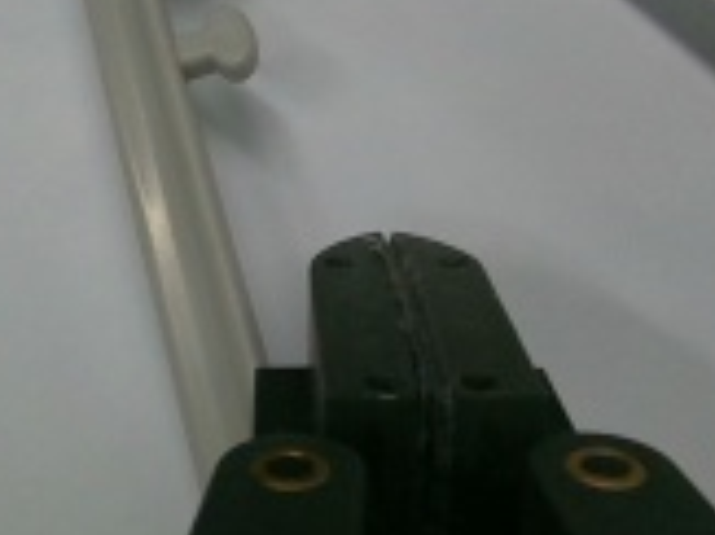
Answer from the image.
The photo places point (x=589, y=300) at a depth of 101 mm.
Ranking point (x=392, y=28) and point (x=173, y=313) by depth, the farther comes out as point (x=392, y=28).
Measured from the camera, point (x=594, y=484) is 69 mm away.
Looking through the camera, point (x=616, y=208) is about 105 mm away.
The depth of point (x=366, y=396) is 77 mm.
Point (x=269, y=168) lies at roughly 116 mm from the camera.
